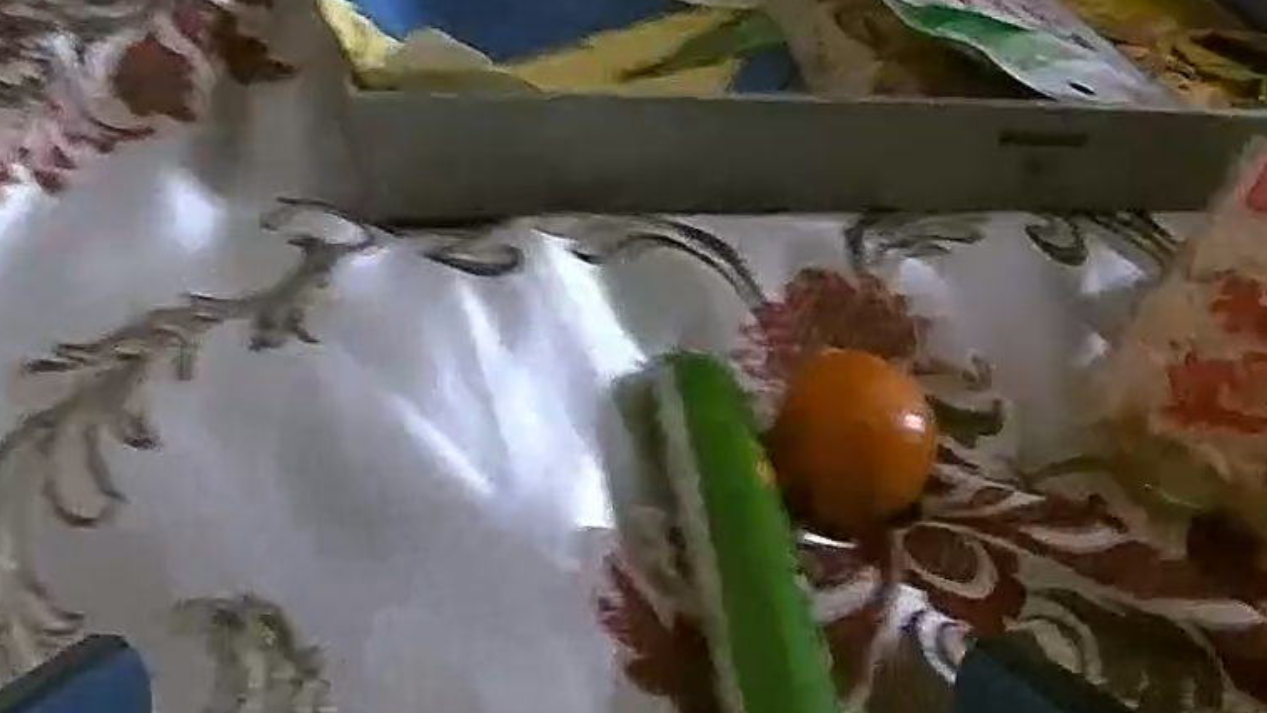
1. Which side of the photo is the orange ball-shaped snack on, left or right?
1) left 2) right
2
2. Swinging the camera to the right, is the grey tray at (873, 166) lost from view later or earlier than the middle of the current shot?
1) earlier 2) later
2
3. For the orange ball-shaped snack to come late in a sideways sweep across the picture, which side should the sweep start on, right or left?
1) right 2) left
2
